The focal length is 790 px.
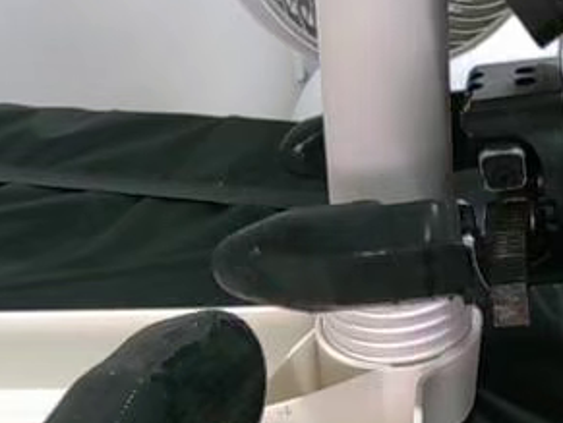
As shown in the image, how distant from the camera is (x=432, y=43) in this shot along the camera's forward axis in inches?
8.85

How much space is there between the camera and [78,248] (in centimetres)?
38.9

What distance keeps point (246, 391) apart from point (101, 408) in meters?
0.02

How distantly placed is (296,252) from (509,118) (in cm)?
7.0

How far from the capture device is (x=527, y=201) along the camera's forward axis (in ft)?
0.69

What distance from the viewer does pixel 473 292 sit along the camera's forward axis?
217mm

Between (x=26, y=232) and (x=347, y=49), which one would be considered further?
(x=26, y=232)

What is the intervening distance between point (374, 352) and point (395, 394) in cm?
1.5

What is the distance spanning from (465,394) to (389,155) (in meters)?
0.09

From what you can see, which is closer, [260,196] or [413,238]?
[413,238]

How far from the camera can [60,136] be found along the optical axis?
1.672 feet

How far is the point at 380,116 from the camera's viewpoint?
23.0 cm

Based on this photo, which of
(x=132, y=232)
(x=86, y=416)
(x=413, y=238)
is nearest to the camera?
(x=86, y=416)

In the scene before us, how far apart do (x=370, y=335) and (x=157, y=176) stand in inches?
9.29

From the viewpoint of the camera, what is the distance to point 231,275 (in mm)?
232

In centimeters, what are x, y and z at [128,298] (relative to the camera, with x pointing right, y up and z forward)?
(-6.3, -3.7, 34.9)

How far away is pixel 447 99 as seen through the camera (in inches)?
9.28

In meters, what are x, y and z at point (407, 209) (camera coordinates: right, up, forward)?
(0.034, 0.001, 0.212)

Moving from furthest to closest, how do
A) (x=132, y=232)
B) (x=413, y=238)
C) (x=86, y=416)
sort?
(x=132, y=232) → (x=413, y=238) → (x=86, y=416)

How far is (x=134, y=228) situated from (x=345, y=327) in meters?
0.18

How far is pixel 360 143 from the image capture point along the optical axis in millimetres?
236

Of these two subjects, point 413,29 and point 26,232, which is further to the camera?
point 26,232

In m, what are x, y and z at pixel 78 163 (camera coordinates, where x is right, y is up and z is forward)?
(-0.112, 0.027, 0.472)
